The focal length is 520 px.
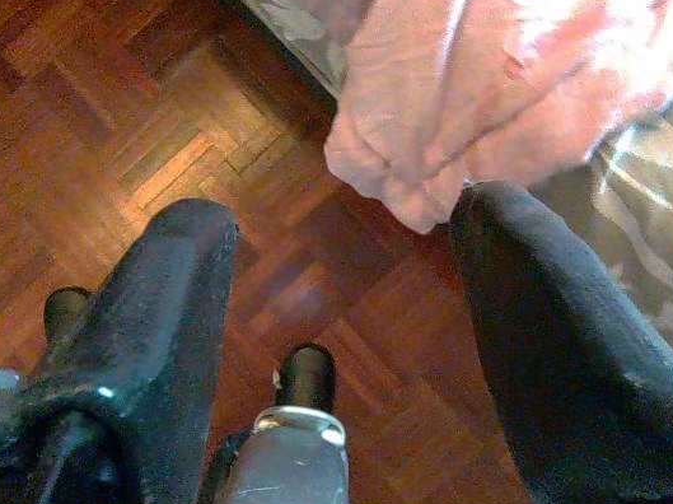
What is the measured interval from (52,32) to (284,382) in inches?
21.79

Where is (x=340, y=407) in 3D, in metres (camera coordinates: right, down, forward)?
(0.004, 0.208, 0.682)

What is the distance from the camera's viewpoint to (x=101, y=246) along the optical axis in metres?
0.68

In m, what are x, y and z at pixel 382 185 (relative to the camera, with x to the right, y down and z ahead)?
(0.031, -0.047, 0.359)

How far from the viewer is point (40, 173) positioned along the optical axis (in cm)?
67.9

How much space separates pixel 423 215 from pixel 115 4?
22.44 inches

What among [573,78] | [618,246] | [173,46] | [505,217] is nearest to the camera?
[505,217]

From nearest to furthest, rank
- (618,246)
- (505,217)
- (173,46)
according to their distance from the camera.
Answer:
(505,217) < (618,246) < (173,46)

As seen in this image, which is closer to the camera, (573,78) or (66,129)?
(573,78)

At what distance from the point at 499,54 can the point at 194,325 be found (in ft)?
0.82

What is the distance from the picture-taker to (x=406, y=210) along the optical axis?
1.173 feet

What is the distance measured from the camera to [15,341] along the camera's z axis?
68.1cm

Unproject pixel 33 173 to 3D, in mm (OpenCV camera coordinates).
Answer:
(-405, -104, 679)

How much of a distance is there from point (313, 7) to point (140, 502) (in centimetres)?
40.0

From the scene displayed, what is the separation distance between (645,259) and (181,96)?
1.907 ft

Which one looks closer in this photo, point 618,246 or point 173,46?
point 618,246

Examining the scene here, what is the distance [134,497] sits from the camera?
0.06 m

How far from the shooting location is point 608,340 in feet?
0.19

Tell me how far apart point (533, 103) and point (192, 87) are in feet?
1.72

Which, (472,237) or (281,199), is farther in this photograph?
(281,199)

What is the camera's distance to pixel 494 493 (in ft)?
2.23

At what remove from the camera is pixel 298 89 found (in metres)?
0.68

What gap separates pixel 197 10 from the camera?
674 millimetres
